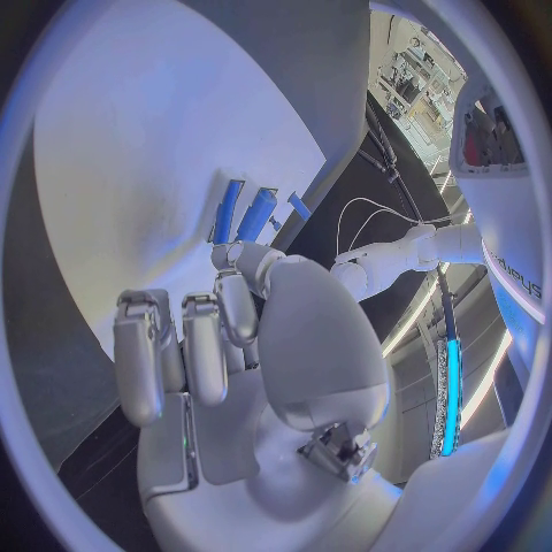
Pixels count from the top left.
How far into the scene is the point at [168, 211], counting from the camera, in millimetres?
I'd estimate 89 mm.
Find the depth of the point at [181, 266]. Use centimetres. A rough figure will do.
About 14 cm from the camera.
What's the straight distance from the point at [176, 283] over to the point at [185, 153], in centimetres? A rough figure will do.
Just about 12 cm.
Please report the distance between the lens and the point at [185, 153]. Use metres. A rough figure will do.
Estimated at 0.07 m.
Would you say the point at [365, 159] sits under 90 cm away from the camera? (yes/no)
Yes
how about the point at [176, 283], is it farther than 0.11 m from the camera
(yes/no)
Yes
